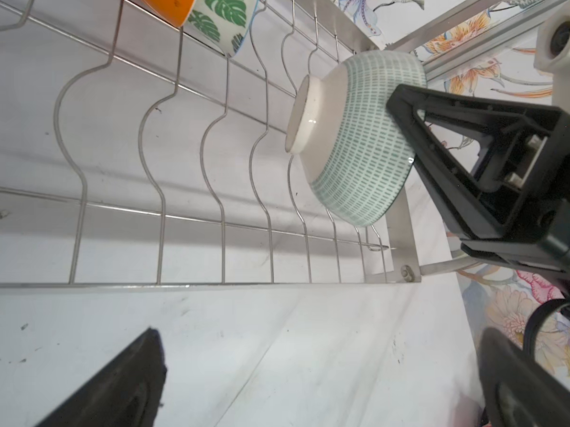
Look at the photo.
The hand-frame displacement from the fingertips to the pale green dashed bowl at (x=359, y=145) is 22 millimeters to the right, 18 millimeters up and 99 millimeters forward.
